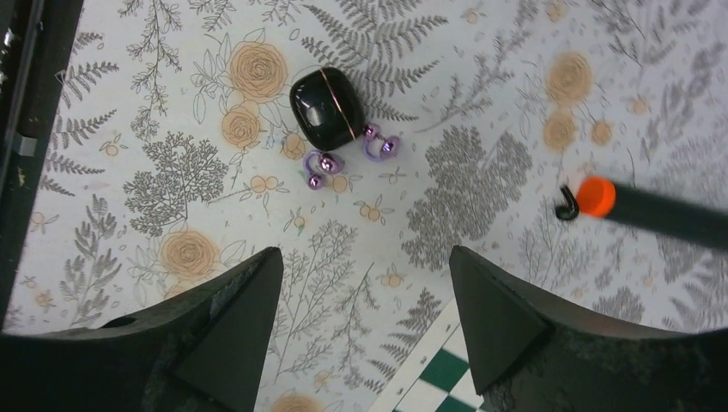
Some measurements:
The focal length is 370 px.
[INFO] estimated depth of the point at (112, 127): 255 mm.
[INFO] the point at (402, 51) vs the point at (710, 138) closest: The point at (402, 51).
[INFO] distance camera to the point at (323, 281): 304 mm.
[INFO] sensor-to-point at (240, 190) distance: 278 mm.
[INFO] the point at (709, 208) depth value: 338 mm.
